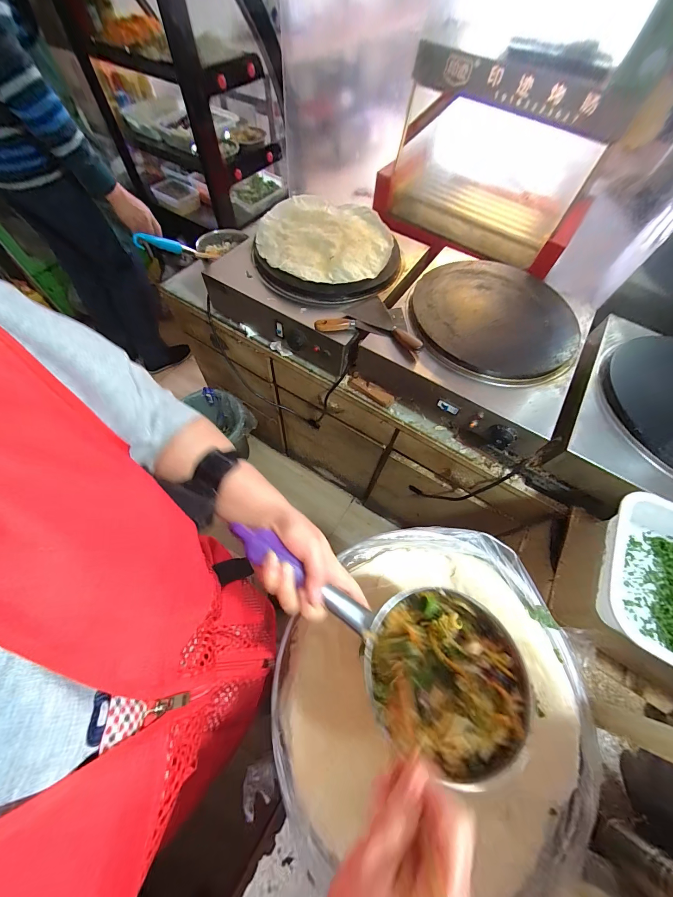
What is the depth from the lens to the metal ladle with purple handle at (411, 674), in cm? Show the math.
Edges: (263, 529), (470, 793)
Actual size across the line of sight ≈ 35.9 cm
Size in the image = √((470 - 263)² + (793 - 529)²) = 335 px
Focal length ≈ 310 px
Depth = focal length · actual size / size in the image = 310 · 35.9 / 335 = 33.2 cm
